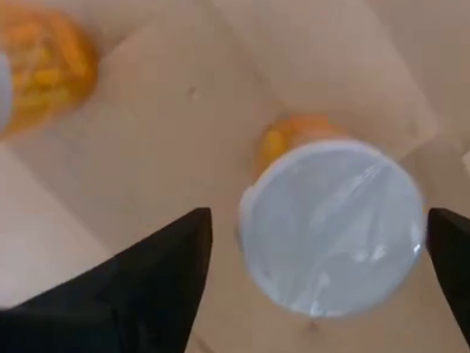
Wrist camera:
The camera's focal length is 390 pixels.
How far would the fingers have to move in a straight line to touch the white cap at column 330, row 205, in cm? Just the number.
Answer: 1.4
